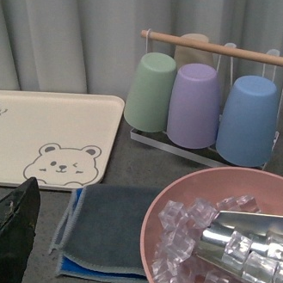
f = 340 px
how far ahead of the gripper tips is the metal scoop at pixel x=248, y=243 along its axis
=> 0.138 m
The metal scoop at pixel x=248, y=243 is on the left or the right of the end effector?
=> Right
